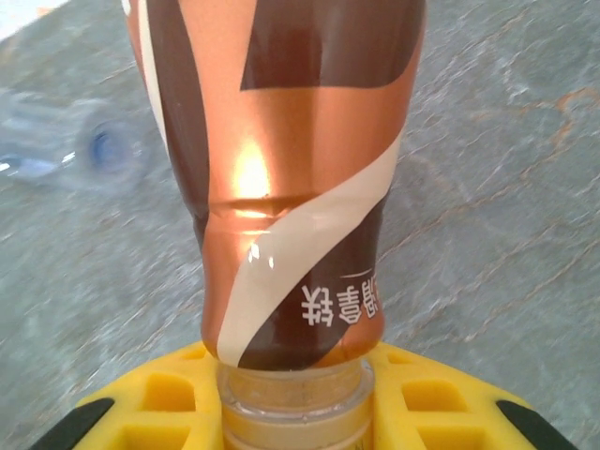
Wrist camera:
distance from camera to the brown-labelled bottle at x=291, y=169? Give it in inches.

About 2.3 in from the camera.

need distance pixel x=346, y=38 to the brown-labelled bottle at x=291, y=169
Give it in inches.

Straight line: 0.8 in.

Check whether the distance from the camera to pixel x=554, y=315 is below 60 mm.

no

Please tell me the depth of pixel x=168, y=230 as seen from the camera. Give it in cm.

Pixel x=168, y=230 sits about 21.3 cm away.

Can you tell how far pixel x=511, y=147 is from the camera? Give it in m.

It's about 0.166 m away.

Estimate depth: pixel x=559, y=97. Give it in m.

Roughly 0.165 m.

